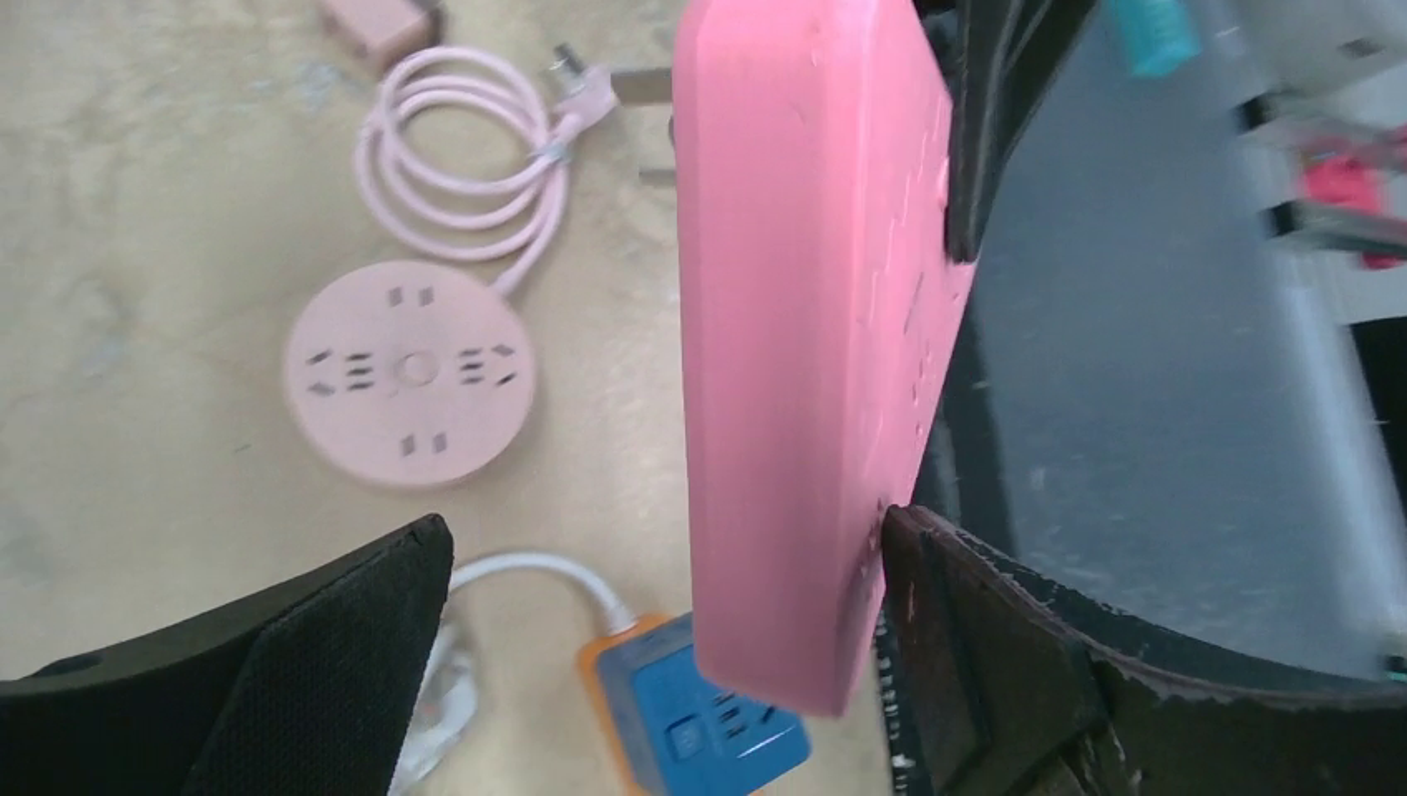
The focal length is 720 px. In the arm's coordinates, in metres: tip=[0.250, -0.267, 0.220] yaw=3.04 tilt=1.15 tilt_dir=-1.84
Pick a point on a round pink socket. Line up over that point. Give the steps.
Round pink socket: at (407, 357)
Going straight down, the gripper lands at: (676, 520)
Error right in the image ≈ -0.066 m
Error up in the image ≈ 0.086 m
Image right, in the arm's axes = (cos(yaw), sin(yaw)) = (cos(3.04), sin(3.04)) = (-0.995, 0.101)
Image up, in the arm's axes = (-sin(yaw), cos(yaw)) = (-0.101, -0.995)
Move = error right * image right + error up * image up = -0.066 * (-0.995, 0.101) + 0.086 * (-0.101, -0.995) = (0.057, -0.092) m
Goal = tip + move = (0.250, -0.267) + (0.057, -0.092) = (0.307, -0.359) m
Length of the move = sqrt(0.057^2 + (-0.092)^2) = 0.108 m
Lined up to begin with (within 0.02 m)? 0.108 >= 0.02, so no
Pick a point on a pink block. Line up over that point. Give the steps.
Pink block: at (823, 289)
Going straight down, the gripper lands at: (676, 520)
Error right in the image ≈ 0.003 m
Error up in the image ≈ 0.028 m
Image right, in the arm's axes = (cos(yaw), sin(yaw)) = (cos(3.04), sin(3.04)) = (-0.995, 0.101)
Image up, in the arm's axes = (-sin(yaw), cos(yaw)) = (-0.101, -0.995)
Move = error right * image right + error up * image up = 0.003 * (-0.995, 0.101) + 0.028 * (-0.101, -0.995) = (-0.006, -0.028) m
Goal = tip + move = (0.250, -0.267) + (-0.006, -0.028) = (0.244, -0.295) m
Length of the move = sqrt((-0.006)^2 + (-0.028)^2) = 0.029 m
Lined up to begin with (within 0.02 m)? 0.029 >= 0.02, so no
